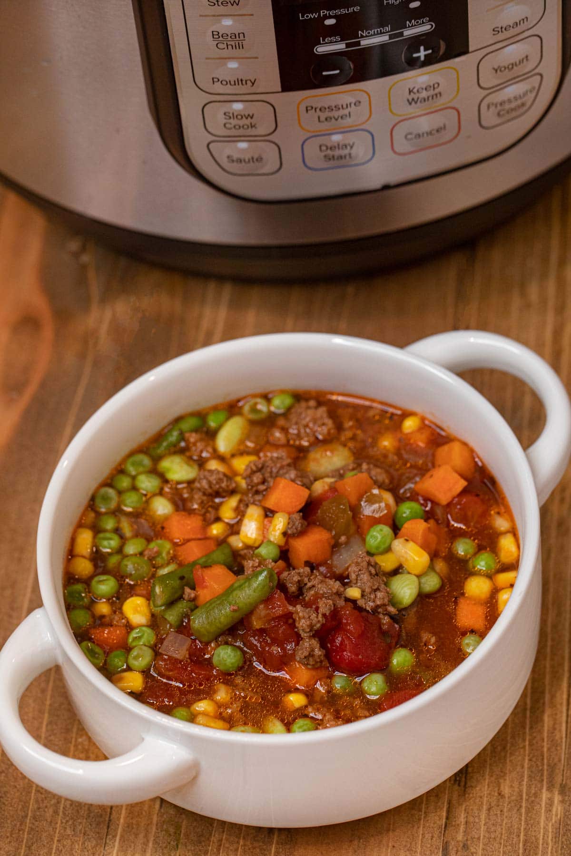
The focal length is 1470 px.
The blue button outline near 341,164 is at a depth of 43.0 centimeters.
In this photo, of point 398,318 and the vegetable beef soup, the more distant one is point 398,318.
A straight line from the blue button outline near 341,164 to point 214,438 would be 8.9 centimeters long.
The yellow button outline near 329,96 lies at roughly 41.0 centimeters from the camera.
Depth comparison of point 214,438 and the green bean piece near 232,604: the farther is point 214,438.
